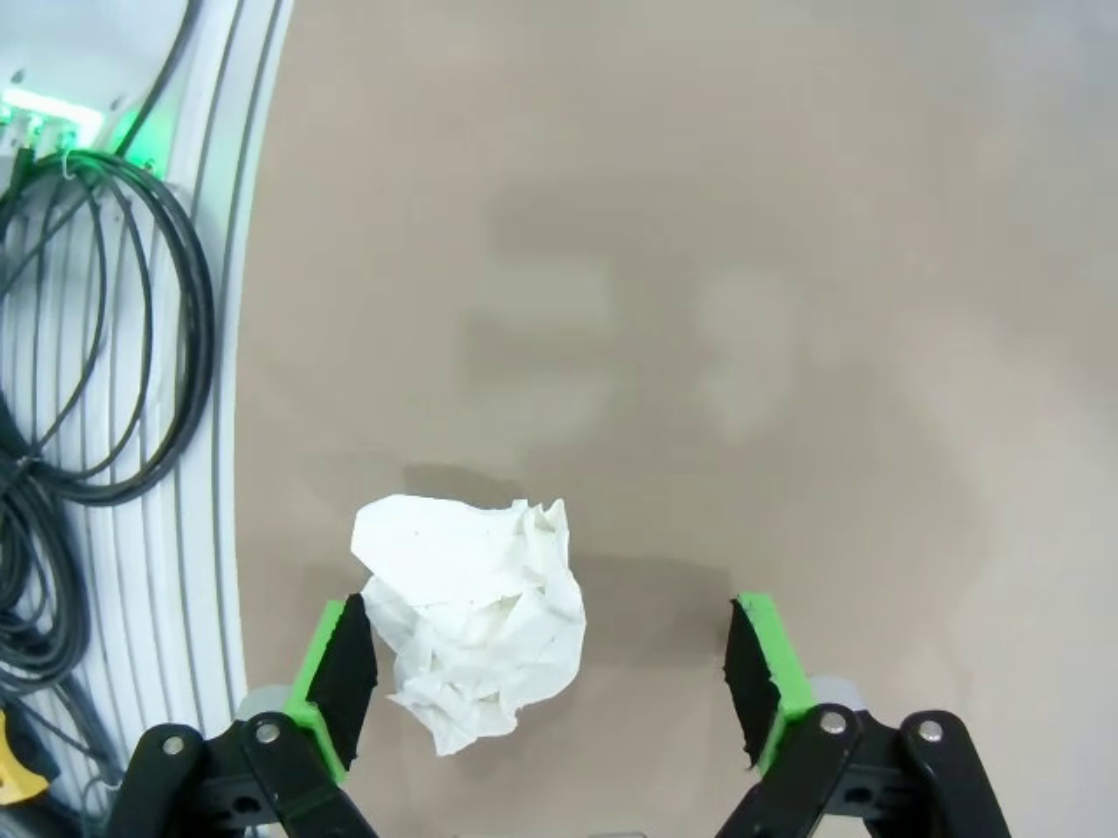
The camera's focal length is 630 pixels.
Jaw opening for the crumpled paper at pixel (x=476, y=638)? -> about 4.4 cm
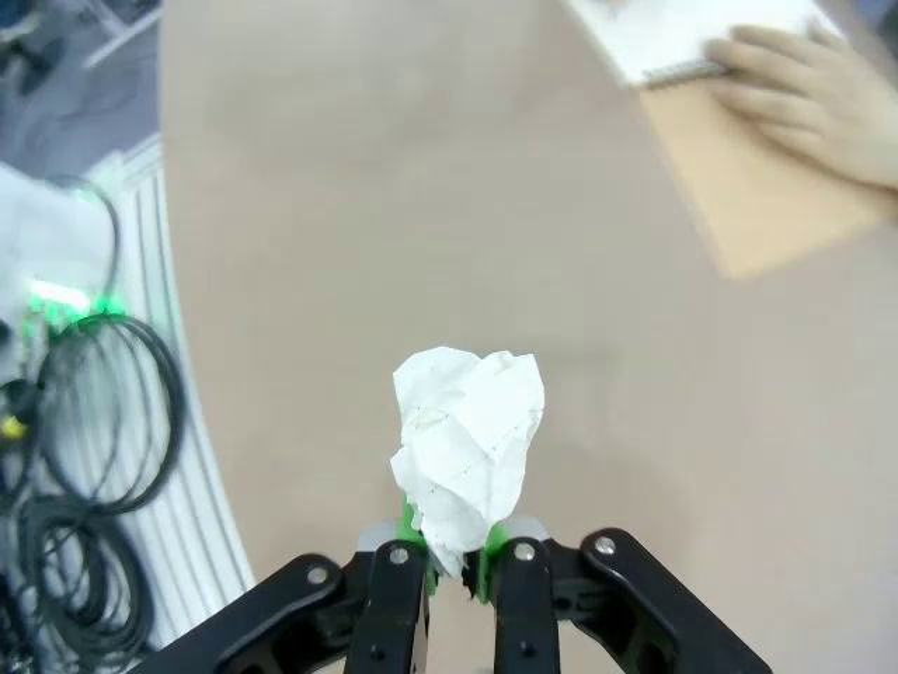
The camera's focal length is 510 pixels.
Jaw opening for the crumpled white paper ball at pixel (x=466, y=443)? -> about 3.0 cm
